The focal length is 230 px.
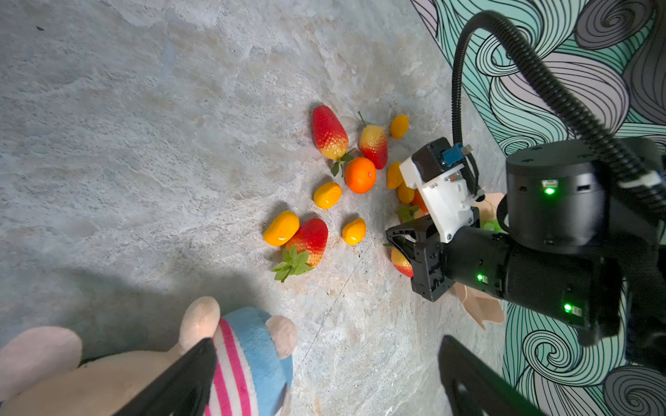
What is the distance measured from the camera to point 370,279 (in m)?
0.334

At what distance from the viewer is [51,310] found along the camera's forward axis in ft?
0.503

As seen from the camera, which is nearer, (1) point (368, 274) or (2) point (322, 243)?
(2) point (322, 243)

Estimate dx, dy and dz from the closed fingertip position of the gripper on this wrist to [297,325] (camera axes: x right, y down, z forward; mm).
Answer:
(-34, 68, 167)

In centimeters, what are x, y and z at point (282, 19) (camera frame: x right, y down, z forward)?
(-5.1, -20.2, 26.0)

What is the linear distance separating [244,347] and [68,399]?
8.5 centimetres

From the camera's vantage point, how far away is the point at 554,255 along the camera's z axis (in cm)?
17.2

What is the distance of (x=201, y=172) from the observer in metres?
0.208

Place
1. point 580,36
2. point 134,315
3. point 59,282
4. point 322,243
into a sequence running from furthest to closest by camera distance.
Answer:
point 580,36, point 322,243, point 134,315, point 59,282

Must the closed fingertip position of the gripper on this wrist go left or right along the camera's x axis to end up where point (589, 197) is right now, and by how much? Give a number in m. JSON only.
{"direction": "right", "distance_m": 0.155}

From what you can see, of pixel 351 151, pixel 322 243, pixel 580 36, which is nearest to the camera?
pixel 322 243

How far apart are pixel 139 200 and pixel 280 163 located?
12.6cm

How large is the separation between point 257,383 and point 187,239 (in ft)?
0.398

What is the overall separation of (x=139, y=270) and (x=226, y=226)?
0.233 ft

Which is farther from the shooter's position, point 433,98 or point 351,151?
point 433,98

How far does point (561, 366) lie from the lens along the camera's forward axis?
23.89 inches

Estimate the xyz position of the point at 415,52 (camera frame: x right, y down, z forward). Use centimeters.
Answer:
(15.8, -27.0, 42.0)

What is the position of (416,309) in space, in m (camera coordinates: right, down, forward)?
(0.152, 0.155, 0.400)

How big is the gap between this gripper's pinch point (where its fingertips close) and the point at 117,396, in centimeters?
11.5

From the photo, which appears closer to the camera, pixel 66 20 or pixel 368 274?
pixel 66 20

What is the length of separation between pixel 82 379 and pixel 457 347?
178 mm

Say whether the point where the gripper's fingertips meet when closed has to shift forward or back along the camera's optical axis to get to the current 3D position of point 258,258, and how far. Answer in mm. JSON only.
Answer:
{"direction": "forward", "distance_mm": 142}

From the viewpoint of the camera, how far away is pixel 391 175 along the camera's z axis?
0.351 m

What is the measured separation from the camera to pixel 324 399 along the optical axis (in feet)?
0.921

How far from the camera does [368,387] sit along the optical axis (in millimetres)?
325

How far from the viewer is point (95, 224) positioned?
0.167 meters

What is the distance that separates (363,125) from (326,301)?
23.0 cm
